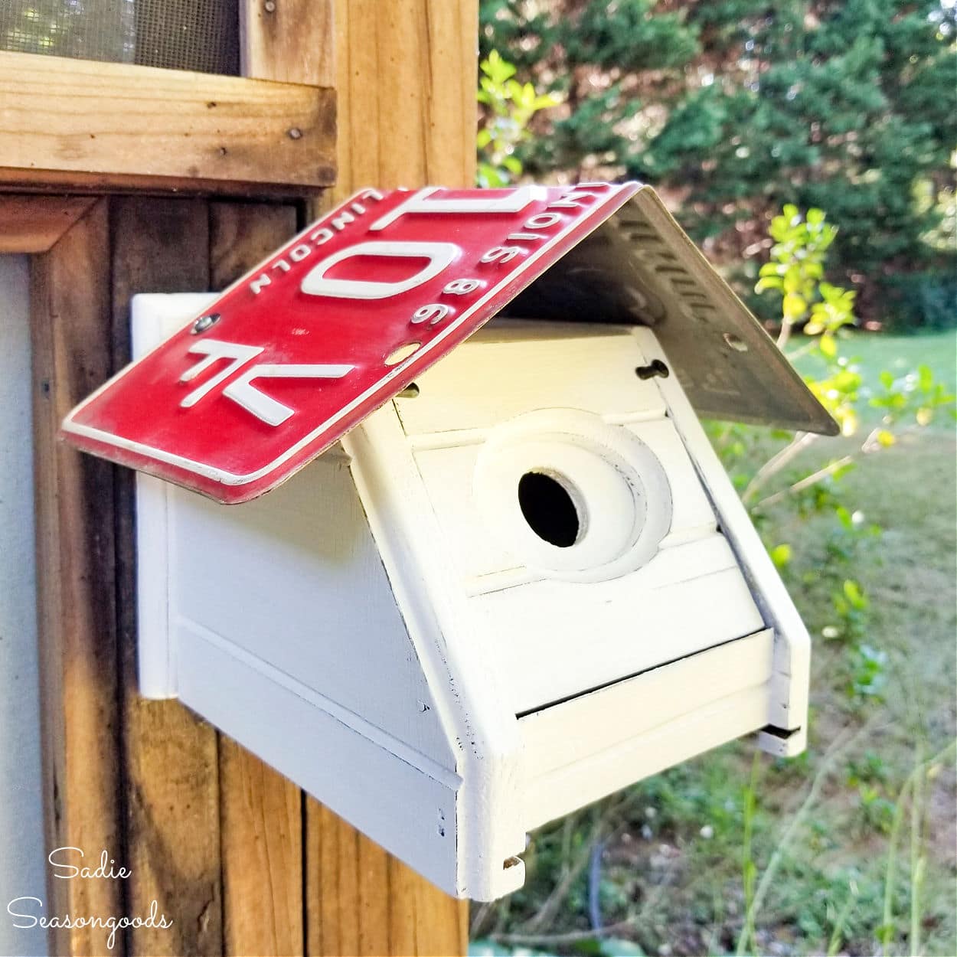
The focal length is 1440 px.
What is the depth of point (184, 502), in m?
0.490
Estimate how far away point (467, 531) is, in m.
0.417
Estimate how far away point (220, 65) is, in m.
0.498
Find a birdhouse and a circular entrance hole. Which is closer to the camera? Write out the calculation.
Birdhouse: pixel (459, 511), depth ≈ 41.9 cm
Circular entrance hole: pixel (548, 509), depth ≈ 53.0 cm
Compare the depths: 41.9 < 53.0
Closer: birdhouse
